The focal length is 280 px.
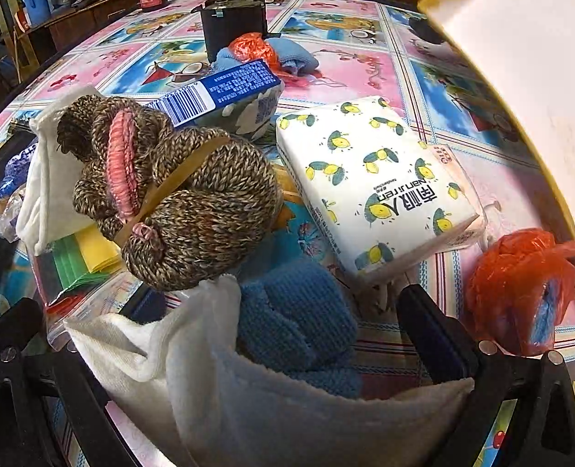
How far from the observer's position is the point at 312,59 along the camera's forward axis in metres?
0.21

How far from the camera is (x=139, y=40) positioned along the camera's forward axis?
0.28 m

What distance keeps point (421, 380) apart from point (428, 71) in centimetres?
27.5

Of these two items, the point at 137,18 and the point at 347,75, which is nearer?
the point at 347,75

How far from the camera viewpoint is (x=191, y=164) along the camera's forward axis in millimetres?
82

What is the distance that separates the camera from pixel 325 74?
0.20 meters

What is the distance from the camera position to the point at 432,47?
0.28 m

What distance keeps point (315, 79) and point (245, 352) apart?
0.20 metres

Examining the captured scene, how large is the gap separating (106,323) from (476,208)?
0.553 ft

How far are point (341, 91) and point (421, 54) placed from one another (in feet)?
0.55

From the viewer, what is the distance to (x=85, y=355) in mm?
58

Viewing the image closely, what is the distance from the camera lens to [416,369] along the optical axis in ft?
0.30

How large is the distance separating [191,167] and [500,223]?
15.0 cm

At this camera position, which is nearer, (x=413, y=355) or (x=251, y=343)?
(x=251, y=343)

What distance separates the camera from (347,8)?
13.97 inches

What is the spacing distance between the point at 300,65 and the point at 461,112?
0.14 m

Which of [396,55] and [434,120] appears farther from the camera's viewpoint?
[396,55]

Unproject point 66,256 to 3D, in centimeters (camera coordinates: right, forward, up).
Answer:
(-10.5, 10.5, -1.3)

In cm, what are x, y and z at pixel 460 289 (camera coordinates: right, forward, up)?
(7.6, 10.7, -2.6)

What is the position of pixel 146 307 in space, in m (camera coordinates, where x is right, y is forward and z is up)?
(-0.050, 0.089, -0.027)

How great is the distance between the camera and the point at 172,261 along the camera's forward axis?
2.96 inches

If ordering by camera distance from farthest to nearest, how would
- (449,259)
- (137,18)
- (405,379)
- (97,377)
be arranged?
(137,18) → (449,259) → (405,379) → (97,377)

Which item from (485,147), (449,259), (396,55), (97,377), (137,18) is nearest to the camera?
(97,377)
